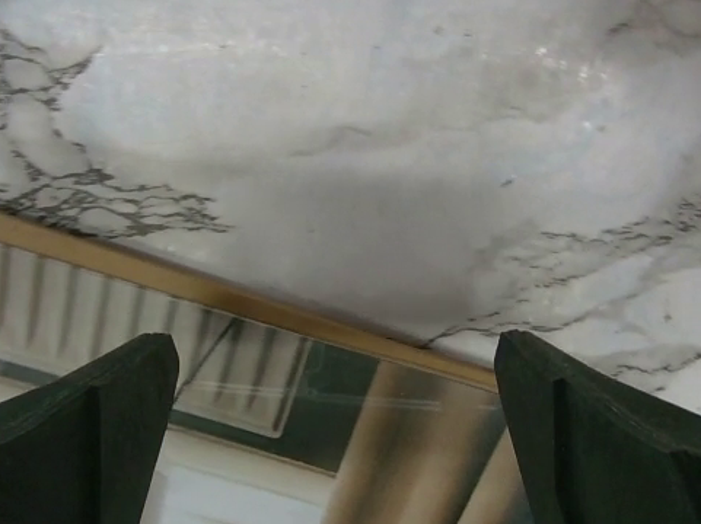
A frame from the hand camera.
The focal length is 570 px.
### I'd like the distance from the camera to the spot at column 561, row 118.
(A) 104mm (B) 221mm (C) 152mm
C

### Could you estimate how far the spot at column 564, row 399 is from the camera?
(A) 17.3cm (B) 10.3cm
B

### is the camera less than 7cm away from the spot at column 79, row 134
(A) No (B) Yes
A

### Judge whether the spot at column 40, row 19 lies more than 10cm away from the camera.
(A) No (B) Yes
B

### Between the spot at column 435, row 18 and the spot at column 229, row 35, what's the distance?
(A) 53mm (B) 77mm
A

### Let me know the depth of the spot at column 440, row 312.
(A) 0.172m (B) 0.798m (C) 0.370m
A

